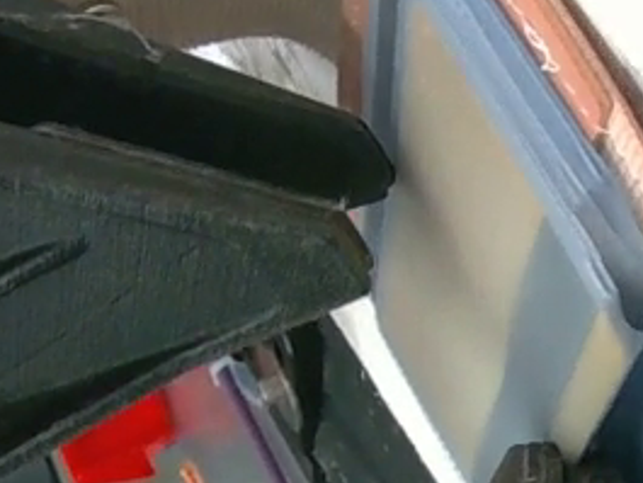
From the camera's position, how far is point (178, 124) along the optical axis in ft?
0.546

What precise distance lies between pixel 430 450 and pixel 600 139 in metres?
0.131

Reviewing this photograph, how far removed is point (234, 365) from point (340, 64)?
0.946ft

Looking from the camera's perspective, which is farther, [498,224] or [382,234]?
[382,234]

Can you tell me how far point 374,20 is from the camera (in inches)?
6.35

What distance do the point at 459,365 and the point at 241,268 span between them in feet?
0.167

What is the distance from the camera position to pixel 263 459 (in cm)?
44.5

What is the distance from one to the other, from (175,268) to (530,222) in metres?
0.046

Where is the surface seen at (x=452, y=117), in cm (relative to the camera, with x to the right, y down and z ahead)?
(1.8, -1.7, 14.8)

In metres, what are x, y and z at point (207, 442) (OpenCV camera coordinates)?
(-0.067, 0.124, 0.679)

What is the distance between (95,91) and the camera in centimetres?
16.5

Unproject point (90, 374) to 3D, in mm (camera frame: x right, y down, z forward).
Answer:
(-31, 19, 158)

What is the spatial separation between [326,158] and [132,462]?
0.730 metres

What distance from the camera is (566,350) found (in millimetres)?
137

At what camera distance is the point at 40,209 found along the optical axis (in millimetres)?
140

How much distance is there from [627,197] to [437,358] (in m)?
0.079

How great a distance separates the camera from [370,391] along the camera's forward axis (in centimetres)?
26.7

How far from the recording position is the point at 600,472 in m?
0.125

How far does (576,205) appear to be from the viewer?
0.122 metres
